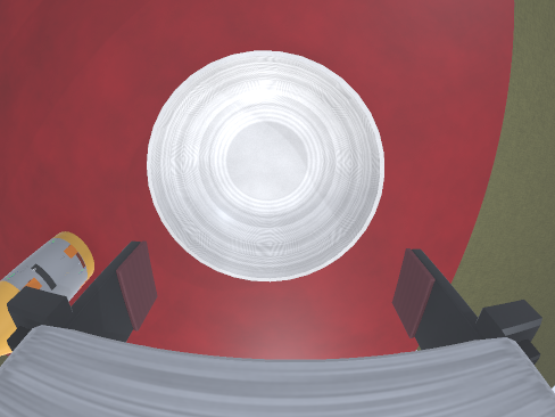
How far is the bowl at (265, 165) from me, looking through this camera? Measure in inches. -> 8.4 inches.
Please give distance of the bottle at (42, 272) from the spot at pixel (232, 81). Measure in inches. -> Somewhere around 8.8 inches.
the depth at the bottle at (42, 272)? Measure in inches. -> The depth is 7.4 inches.
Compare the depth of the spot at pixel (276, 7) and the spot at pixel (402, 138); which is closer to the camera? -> The spot at pixel (276, 7) is closest.
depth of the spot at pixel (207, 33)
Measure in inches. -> Around 7.1 inches.
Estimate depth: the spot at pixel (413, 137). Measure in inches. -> Close to 8.1 inches.
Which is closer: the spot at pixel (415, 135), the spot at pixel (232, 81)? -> Looks like the spot at pixel (232, 81).
